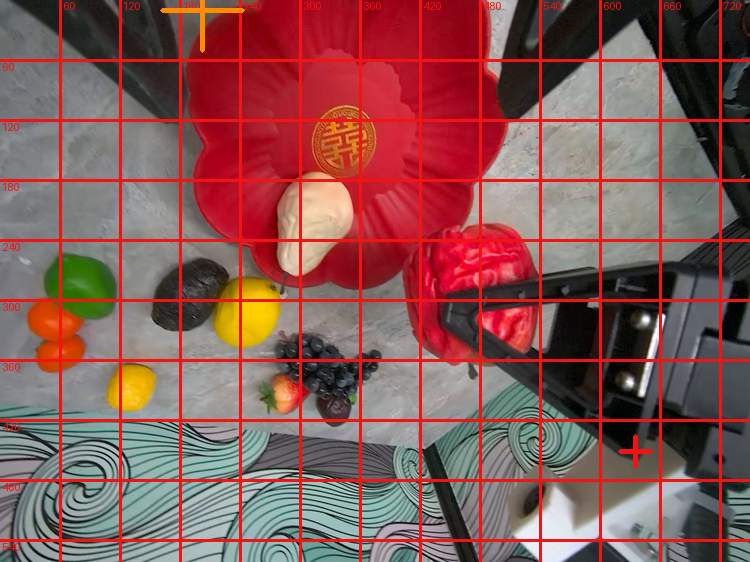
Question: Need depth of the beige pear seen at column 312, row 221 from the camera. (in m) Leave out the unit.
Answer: 0.262

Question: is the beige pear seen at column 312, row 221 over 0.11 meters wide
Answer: no

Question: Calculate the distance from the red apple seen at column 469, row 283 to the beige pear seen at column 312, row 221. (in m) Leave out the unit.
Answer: 0.152

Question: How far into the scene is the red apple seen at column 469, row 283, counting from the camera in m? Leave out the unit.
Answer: 0.145

